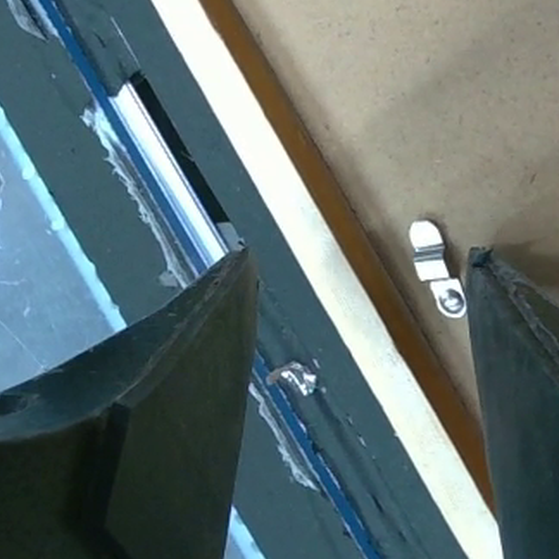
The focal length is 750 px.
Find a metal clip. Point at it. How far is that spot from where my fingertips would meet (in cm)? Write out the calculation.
Where the fingertips would meet: at (360, 266), depth: about 15.0 cm
Metal clip: at (425, 238), depth: about 15.9 cm
Ahead = object depth - fingertip depth = 15.9 - 15.0 = 0.9 cm
Right of the fingertips: about 1.4 cm
Down from the fingertips: about -0.5 cm
Straight-line distance = sqrt(ahead^2 + right^2 + down^2) = sqrt(0.9^2 + 1.4^2 + (-0.5)^2) = 1.7 cm
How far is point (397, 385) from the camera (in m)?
0.166
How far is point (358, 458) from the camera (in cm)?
21.3
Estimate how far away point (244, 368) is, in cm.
13.0
